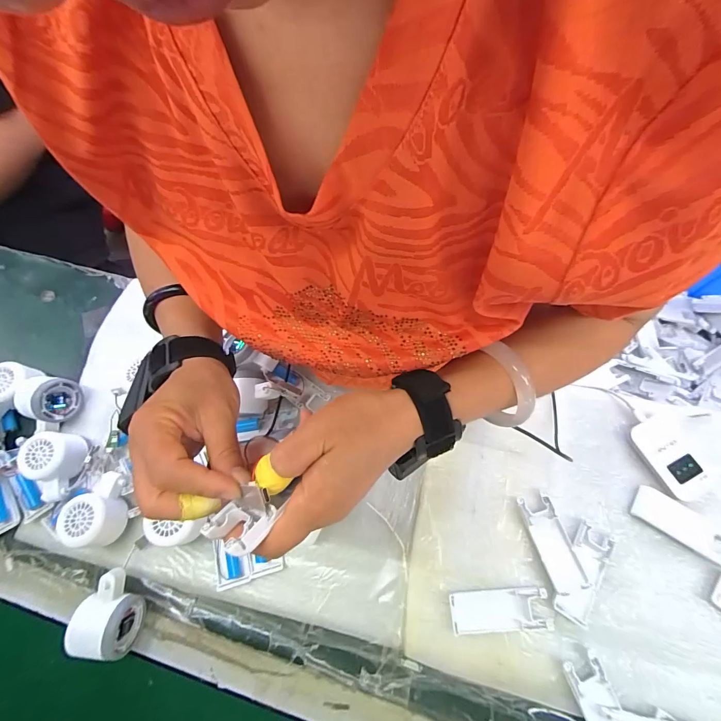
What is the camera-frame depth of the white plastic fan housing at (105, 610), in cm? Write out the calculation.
Opposite edges: (123, 569), (78, 659)
Physical span across the view ≈ 11.2 cm
Span in the image = √((123 - 78)² + (659 - 569)²) = 101 px
Focal length ≈ 370 px
Distance = focal length · physical span / span in the image = 370 · 11.2 / 101 = 41.0 cm
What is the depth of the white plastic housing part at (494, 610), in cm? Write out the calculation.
Opposite edges: (450, 614), (549, 607)
Physical span across the view ≈ 11.0 cm
Span in the image = √((549 - 450)² + (614 - 607)²) = 99 px
Distance = focal length · physical span / span in the image = 370 · 11.0 / 99 = 41.1 cm
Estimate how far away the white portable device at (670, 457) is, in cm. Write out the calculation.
Opposite edges: (630, 437), (720, 437)
Physical span across the view ≈ 11.3 cm
Span in the image = 720 - 630 = 90 px
Distance = focal length · physical span / span in the image = 370 · 11.3 / 90 = 46.5 cm
